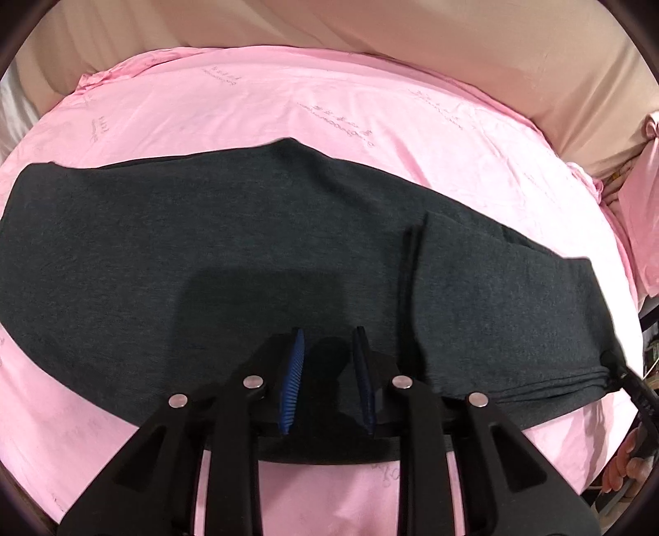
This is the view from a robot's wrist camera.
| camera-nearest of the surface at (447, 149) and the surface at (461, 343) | The surface at (461, 343) |
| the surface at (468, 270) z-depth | 0.18 m |
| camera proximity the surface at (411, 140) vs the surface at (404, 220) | The surface at (404, 220) |
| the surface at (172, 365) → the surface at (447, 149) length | 0.37 m |
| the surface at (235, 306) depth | 0.15 m |
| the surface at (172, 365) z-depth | 0.13 m |
